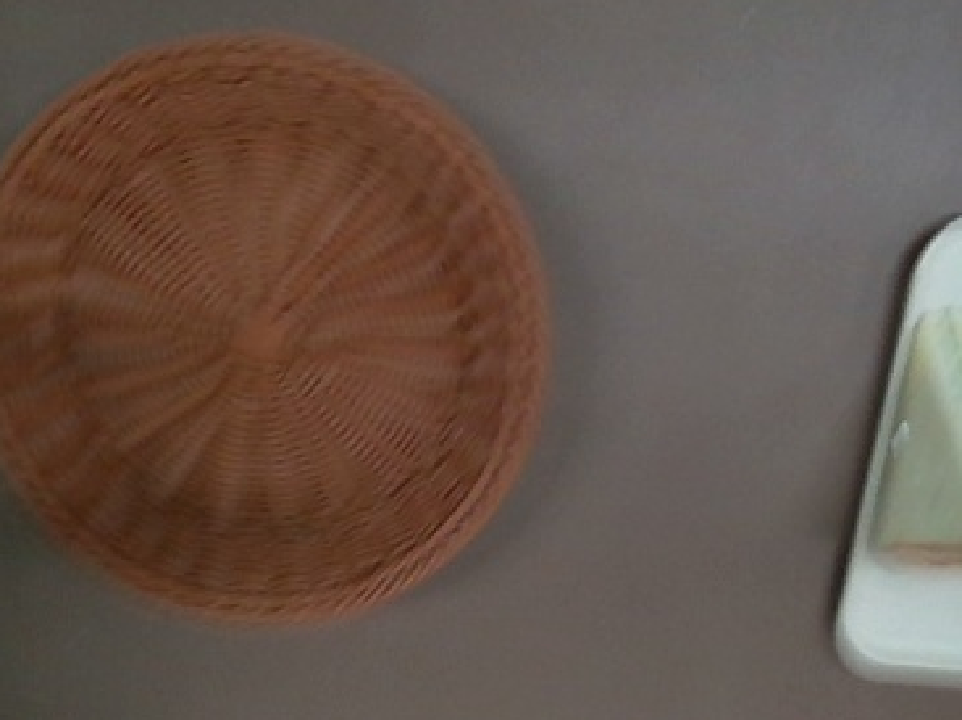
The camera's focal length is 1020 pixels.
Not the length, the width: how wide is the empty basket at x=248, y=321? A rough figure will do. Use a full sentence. The width across the empty basket at x=248, y=321 works out to 11 in.
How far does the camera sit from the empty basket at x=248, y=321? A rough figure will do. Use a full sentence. From the lens, the empty basket at x=248, y=321 is about 21 in away.
